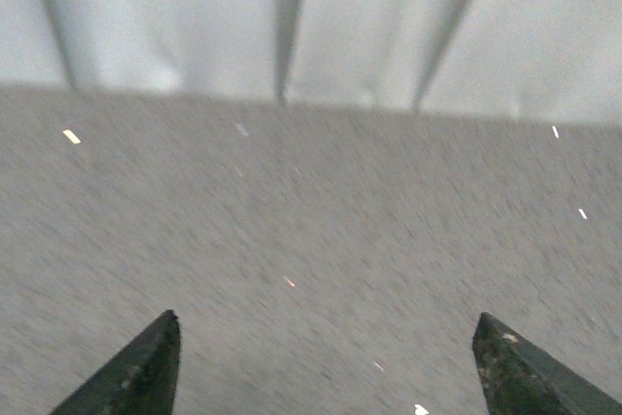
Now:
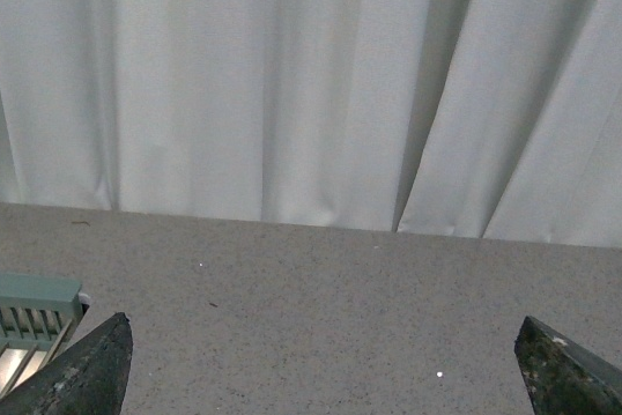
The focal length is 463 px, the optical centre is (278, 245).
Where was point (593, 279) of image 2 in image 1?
[569, 180]
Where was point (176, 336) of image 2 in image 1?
out of view
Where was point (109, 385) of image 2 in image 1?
on the gripper
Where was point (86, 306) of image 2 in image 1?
out of view
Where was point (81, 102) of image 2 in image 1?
out of view
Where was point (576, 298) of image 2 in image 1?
[537, 216]
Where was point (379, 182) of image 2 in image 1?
[240, 16]
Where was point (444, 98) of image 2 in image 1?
out of view
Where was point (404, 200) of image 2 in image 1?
[289, 49]
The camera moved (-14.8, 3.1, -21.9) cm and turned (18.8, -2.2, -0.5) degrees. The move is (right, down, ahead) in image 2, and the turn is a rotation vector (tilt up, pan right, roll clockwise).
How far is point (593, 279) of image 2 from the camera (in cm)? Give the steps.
Match in image 1: (569, 180)
Lens distortion: small
Without the rotation = (569, 180) rotated by (-18.8, 2.2, 0.5) degrees = (597, 336)
Shift in y = 336 − 279 = 57 px
Pixels from centre = 336 − 245 = 91 px
Depth = (focal length × move down − pixels from centre × move ahead) ÷ shift = (463 × 3.1 − 91 × (-21.9)) ÷ 57 = (1435.3 − (-1992.9)) ÷ 57 = 3428.2 ÷ 57 = 60.1 cm
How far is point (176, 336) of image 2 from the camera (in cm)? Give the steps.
Match in image 1: out of view, so can't triangulate
Estimated depth ≈ 46.7 cm
